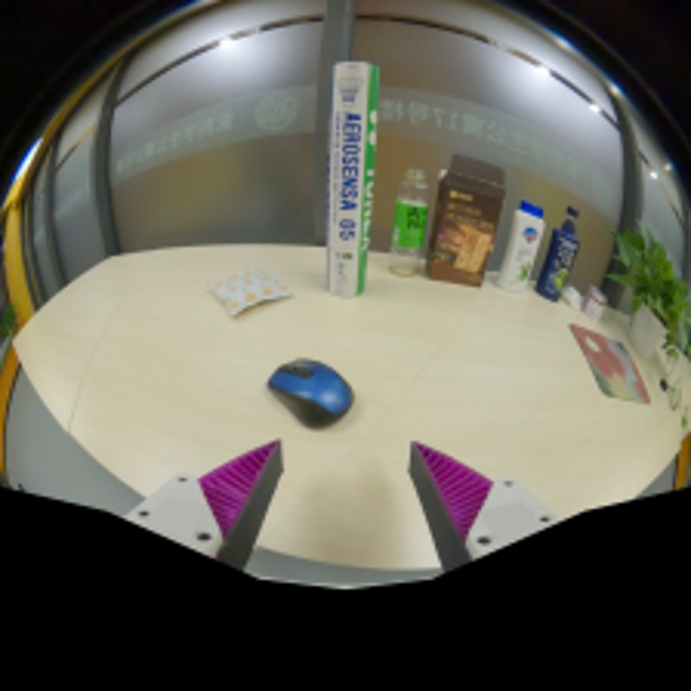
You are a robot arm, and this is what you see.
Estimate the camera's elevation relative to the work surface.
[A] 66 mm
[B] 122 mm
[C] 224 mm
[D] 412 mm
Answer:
C
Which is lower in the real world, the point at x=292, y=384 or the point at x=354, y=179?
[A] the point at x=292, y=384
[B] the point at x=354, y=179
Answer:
A
